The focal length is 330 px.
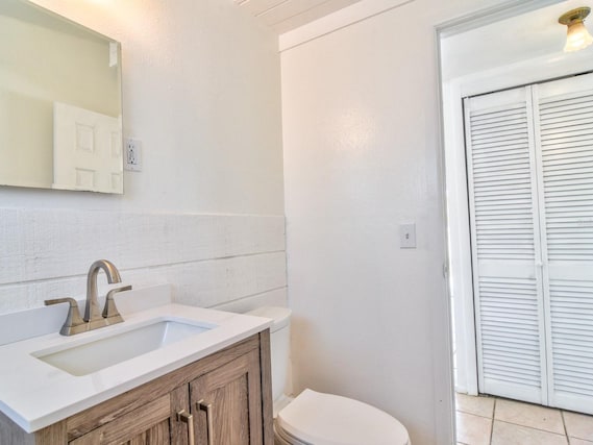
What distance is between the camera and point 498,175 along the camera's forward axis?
224 cm

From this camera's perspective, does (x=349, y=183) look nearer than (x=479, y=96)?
Yes

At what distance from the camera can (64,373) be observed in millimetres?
591

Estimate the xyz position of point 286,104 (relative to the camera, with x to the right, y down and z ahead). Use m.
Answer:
(-0.06, -0.66, 1.85)

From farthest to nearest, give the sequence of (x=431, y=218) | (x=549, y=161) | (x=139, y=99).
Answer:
1. (x=549, y=161)
2. (x=431, y=218)
3. (x=139, y=99)

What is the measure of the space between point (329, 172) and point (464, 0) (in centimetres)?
90

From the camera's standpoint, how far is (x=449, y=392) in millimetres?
1396

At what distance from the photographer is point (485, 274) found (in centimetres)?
227

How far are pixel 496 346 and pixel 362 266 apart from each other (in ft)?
4.37

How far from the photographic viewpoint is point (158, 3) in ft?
3.94

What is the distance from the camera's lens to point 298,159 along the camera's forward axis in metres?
1.81

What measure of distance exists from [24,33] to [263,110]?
3.35ft

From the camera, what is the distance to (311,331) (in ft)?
5.78

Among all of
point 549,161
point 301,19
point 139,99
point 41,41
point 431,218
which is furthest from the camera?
point 549,161

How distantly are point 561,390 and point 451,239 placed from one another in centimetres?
108

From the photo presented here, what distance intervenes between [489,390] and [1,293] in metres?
2.68

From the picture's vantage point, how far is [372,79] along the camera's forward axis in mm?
1595

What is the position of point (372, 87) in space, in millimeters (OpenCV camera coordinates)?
(362, -649, 1596)

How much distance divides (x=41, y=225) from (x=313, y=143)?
1.27 m

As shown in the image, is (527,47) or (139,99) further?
(527,47)

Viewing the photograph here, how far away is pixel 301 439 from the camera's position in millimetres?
1164

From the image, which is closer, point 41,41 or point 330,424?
point 41,41

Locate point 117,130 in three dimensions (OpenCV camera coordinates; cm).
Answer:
(-58, -30, 104)
